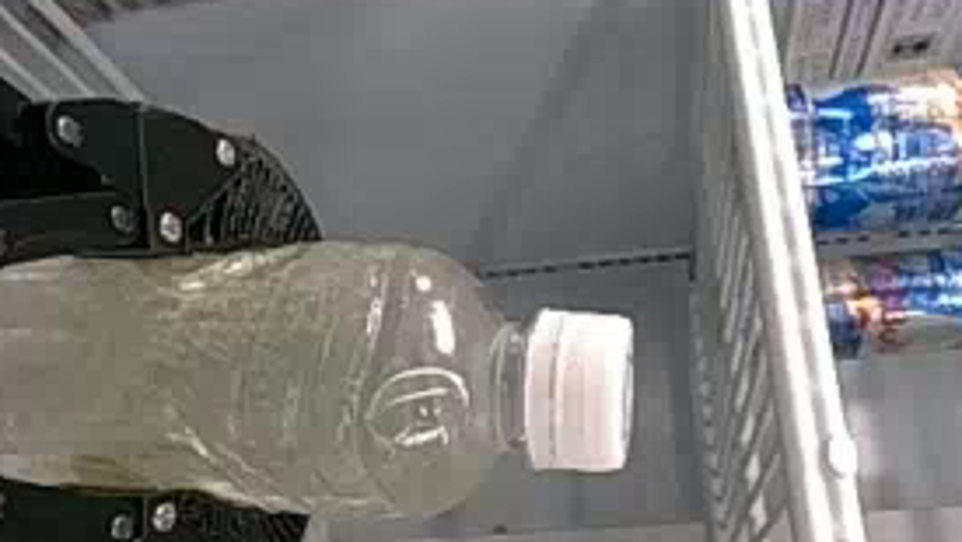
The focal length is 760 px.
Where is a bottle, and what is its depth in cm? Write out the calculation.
Location: (299, 379)
Edges: (276, 508), (283, 249)
Size in the image = √((283 − 276)² + (508 − 249)²) = 259 px
Physical size ≈ 4.8 cm
Distance from the camera = focal length × physical size ÷ size in the image = 760 × 4.8 ÷ 259 = 14.1 cm
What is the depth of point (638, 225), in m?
0.516
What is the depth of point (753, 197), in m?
0.205
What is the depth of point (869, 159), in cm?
23.9
